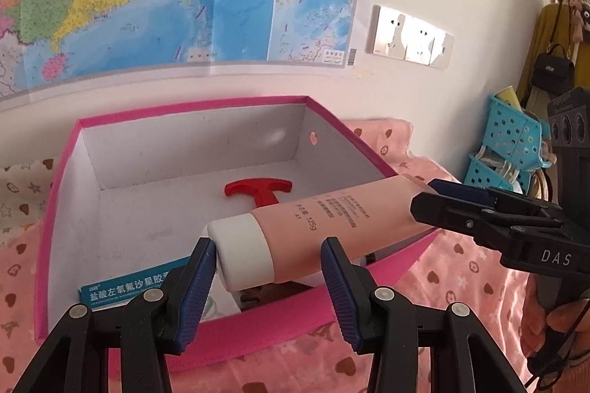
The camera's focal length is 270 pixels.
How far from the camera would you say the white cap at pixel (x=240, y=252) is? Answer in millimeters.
117 mm
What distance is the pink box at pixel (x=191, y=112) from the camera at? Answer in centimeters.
29 cm
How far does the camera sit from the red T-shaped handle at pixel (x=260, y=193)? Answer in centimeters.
31 cm
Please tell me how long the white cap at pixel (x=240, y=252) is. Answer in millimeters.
36 mm
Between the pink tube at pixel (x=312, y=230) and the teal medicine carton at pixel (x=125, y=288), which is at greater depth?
The teal medicine carton
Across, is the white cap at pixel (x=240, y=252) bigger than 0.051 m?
Nope
